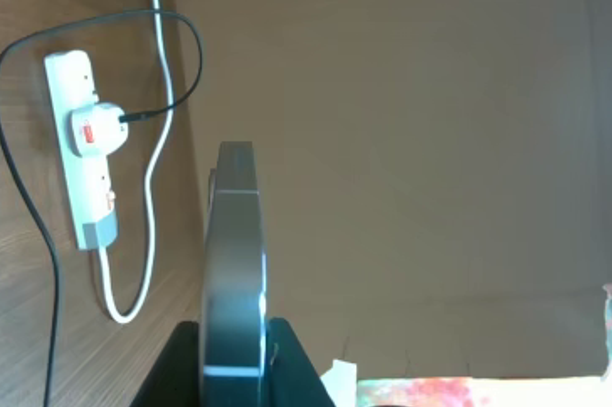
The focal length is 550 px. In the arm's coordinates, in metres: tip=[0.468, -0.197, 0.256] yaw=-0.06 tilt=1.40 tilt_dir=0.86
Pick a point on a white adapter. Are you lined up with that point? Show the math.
White adapter: at (89, 128)
Going straight down, the gripper lands: left of the image
Offset right in the image ≈ 0.304 m
Offset up in the image ≈ 0.235 m
Image right, in the arm's axes = (cos(yaw), sin(yaw)) = (cos(-0.06), sin(-0.06)) = (0.998, -0.060)
Image up, in the arm's axes = (-sin(yaw), cos(yaw)) = (0.060, 0.998)
Move = offset right · image right + offset up · image up = 0.304 · (0.998, -0.060) + 0.235 · (0.060, 0.998) = (0.317, 0.216) m
Target = tip + move = (0.468, -0.197) + (0.317, 0.216) = (0.785, 0.019) m
Length of the move = √(0.317² + 0.216²) = 0.384 m
Lined up (within 0.02 m)? 0.384 ≥ 0.02, so no
